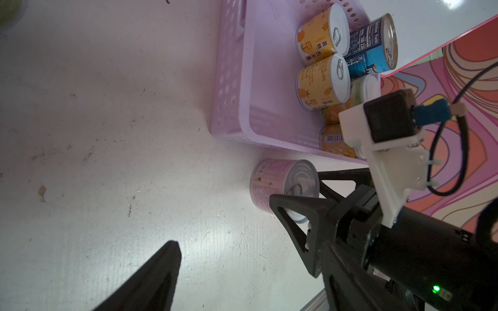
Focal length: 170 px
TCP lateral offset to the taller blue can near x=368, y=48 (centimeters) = right: 20.0
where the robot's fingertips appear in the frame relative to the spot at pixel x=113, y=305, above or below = above
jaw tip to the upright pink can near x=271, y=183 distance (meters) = 0.123
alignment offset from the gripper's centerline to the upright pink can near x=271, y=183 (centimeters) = right: 2.7, down: 4.0
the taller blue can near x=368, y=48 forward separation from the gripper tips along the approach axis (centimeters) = 27.2
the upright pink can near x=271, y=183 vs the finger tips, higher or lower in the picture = higher
